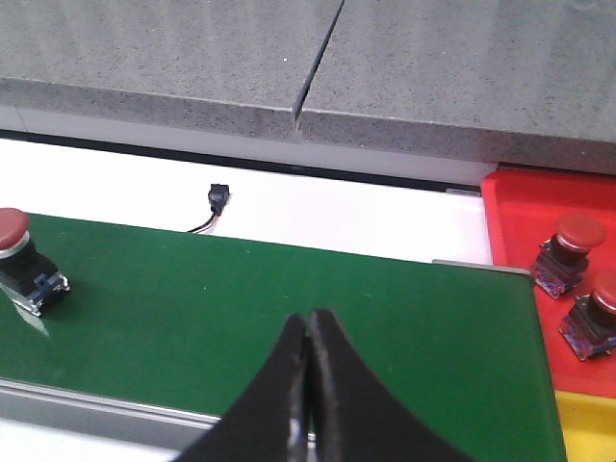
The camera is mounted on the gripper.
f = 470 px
What's the camera's distance to the yellow tray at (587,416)? Roughly is fine.
34 cm.
Teleop question: on the wrist feed, do I drive up or down to aim at the yellow tray?
Down.
How far should the hand move laterally to line up with the yellow tray? Roughly is fine.
20 cm right.
